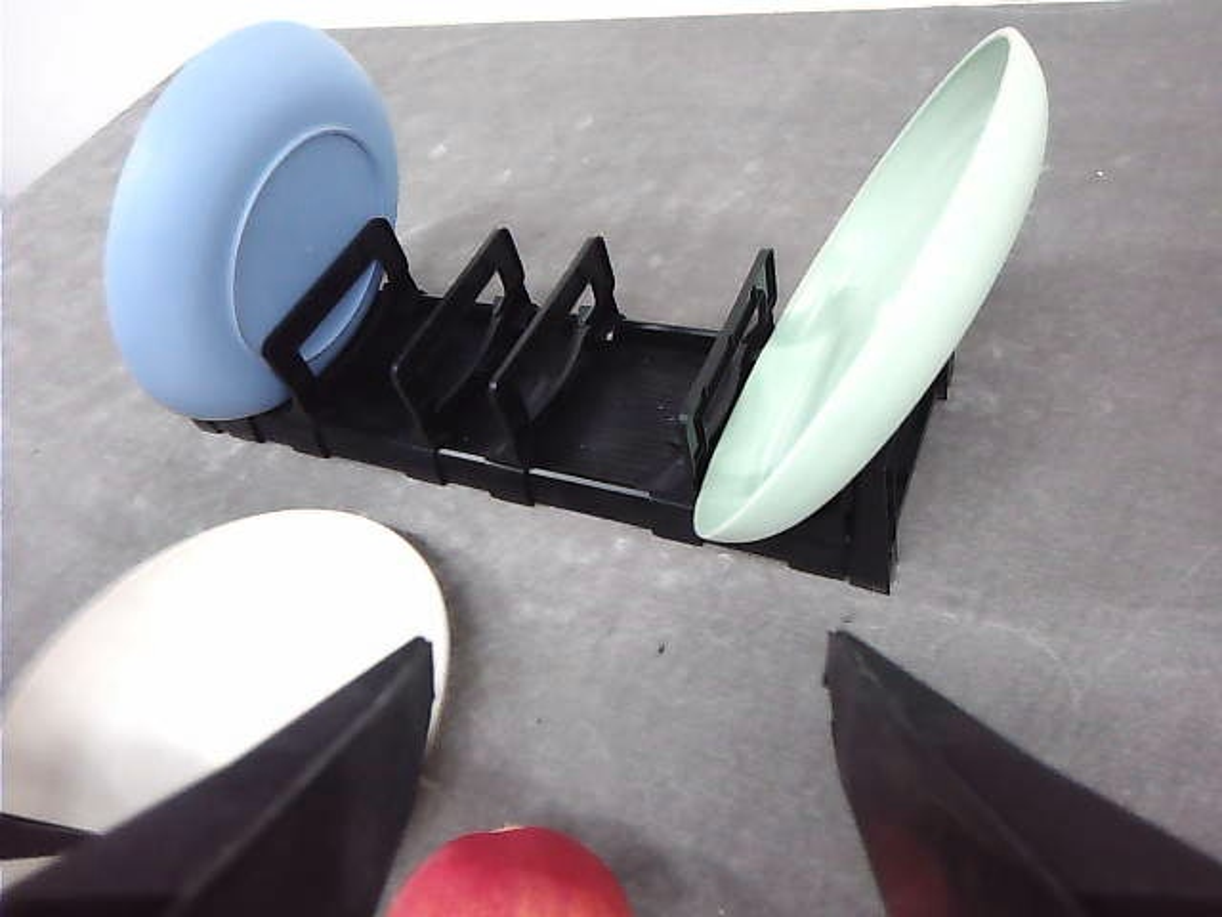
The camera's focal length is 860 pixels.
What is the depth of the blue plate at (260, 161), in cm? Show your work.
Real size ≈ 17.6 cm
Edges: (140, 383), (343, 48)
Apparent size = √((343 - 140)² + (383 - 48)²) = 392 px
Distance from the camera = focal length · real size / apparent size = 860 · 17.6 / 392 = 38.6 cm
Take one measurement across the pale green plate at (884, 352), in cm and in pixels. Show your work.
Real size ≈ 16.5 cm
Edges: (730, 541), (1038, 67)
Apparent size = √((1038 - 730)² + (541 - 67)²) = 565 px
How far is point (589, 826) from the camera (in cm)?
31.4
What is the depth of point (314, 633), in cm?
40.0
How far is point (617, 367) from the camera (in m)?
0.453
